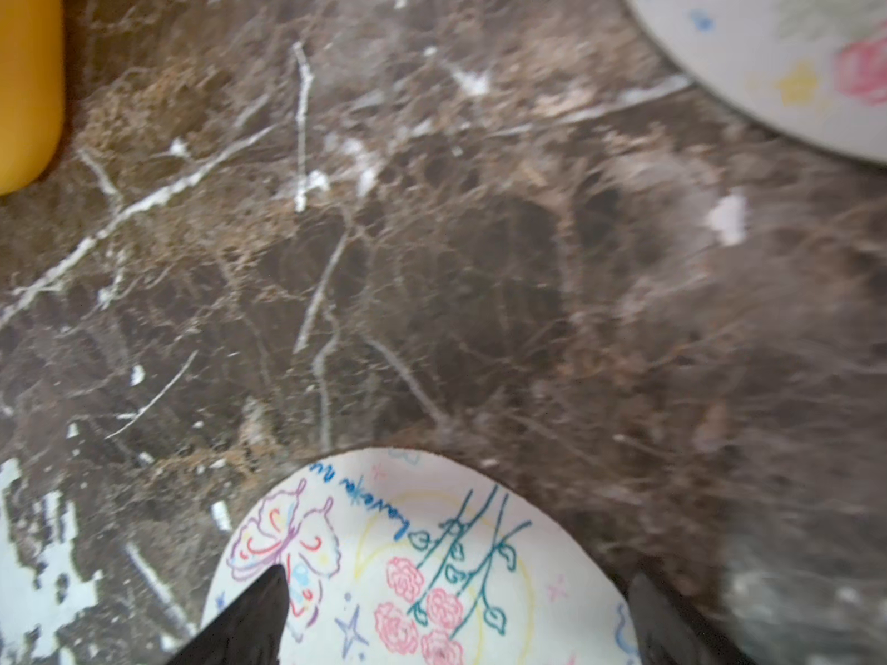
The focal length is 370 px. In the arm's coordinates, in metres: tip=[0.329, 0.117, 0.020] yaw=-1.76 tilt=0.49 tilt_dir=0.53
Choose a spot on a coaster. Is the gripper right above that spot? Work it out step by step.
Coaster: at (439, 575)
Going straight down, the gripper lands at: (489, 516)
Error right in the image ≈ -0.014 m
Error up in the image ≈ -0.020 m
Image right, in the arm's axes = (cos(yaw), sin(yaw)) = (cos(-1.76), sin(-1.76)) = (-0.188, -0.982)
Image up, in the arm's axes = (-sin(yaw), cos(yaw)) = (0.982, -0.188)
Move = error right · image right + error up · image up = -0.014 · (-0.188, -0.982) + (-0.020) · (0.982, -0.188) = (-0.017, 0.018) m
New position = tip + move = (0.329, 0.117) + (-0.017, 0.018) = (0.312, 0.135) m
Length of the move = √((-0.017)² + 0.018²) = 0.025 m
Lined up (within 0.02 m)? 0.025 ≥ 0.02, so no
